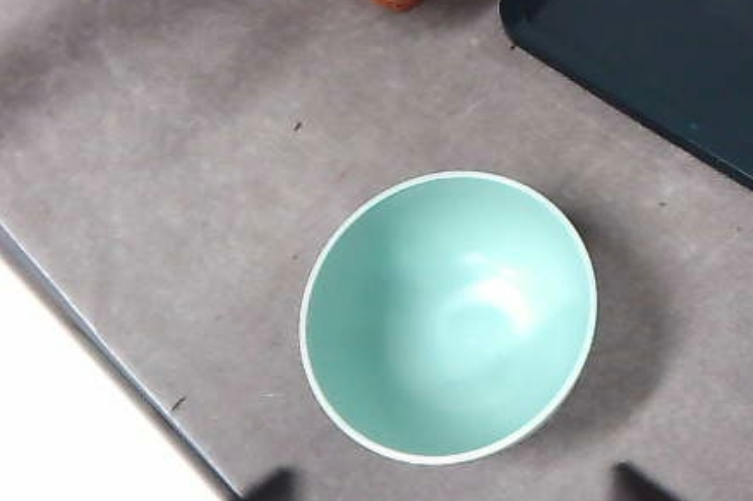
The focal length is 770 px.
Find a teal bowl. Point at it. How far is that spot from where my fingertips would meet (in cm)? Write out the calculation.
Where the fingertips would meet: pixel (457, 490), depth ≈ 12.3 cm
Teal bowl: pixel (450, 316), depth ≈ 35.1 cm
Forward = object depth - fingertip depth = 35.1 - 12.3 = 22.8 cm
Right of the fingertips ≈ -0.1 cm
Down from the fingertips ≈ -2.4 cm
Straight-line distance = √(forward² + right² + down²) = √(22.8² + (-0.1)² + (-2.4)²) = 22.9 cm
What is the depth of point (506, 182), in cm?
31.1
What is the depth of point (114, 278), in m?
0.414
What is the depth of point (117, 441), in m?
0.380
